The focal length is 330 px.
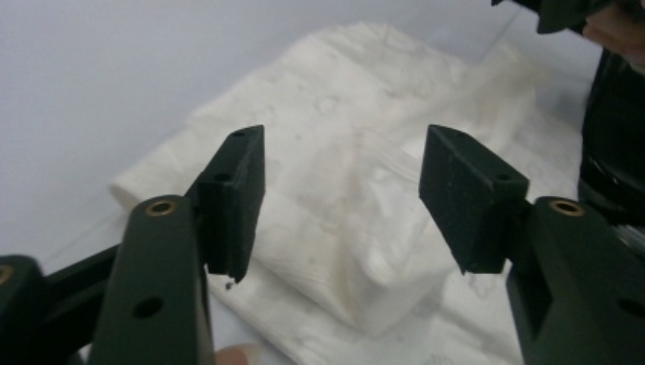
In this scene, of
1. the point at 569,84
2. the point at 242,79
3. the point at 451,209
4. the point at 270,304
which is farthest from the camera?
the point at 569,84

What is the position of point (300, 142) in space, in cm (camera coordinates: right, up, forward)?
(-1.2, 2.4, 19.8)

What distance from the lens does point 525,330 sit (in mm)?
67

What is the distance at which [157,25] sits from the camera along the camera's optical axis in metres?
0.234

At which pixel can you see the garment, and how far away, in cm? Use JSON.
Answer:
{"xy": [365, 199], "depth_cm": 18.7}

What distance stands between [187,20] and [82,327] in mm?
237

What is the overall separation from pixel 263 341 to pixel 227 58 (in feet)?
0.593

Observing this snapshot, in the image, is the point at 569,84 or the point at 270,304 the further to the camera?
the point at 569,84

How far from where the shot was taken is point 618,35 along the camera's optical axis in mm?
243

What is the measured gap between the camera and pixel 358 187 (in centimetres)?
19.0

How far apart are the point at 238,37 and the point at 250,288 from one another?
18.2 cm

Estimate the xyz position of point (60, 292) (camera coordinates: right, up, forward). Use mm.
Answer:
(-51, -22, 64)

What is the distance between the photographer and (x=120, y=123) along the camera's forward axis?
0.599 feet

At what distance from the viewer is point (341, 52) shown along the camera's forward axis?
25.9cm

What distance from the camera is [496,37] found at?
350 millimetres

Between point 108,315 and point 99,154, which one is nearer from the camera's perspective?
point 108,315

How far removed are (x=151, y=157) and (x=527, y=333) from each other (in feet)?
0.545

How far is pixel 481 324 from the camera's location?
0.532 feet
